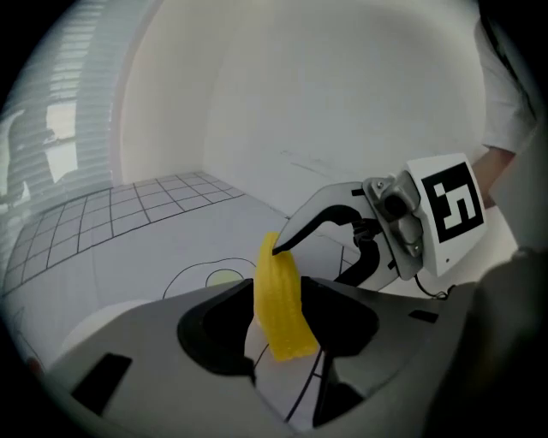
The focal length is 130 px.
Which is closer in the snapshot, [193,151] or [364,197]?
[364,197]

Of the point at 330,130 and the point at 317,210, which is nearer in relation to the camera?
the point at 317,210

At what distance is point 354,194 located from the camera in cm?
11.1

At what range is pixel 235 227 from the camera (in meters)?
0.230

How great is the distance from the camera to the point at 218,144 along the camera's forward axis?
1.196 ft

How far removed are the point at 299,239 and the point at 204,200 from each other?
0.248 meters

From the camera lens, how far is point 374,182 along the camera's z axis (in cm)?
9.5

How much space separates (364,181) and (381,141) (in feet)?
0.633

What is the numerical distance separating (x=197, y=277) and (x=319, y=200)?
0.160m

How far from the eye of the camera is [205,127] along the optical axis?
0.359 metres

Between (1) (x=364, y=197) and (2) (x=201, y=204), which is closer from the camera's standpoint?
(1) (x=364, y=197)

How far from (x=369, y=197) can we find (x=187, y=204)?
0.308 metres

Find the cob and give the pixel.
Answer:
(282,304)

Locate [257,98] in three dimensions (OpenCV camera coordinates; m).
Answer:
(-0.047, -0.313, 0.266)

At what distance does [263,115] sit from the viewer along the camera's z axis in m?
0.277

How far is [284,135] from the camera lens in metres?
0.272

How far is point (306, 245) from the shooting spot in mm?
245

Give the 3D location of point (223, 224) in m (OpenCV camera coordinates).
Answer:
(-0.095, 0.013, 0.226)
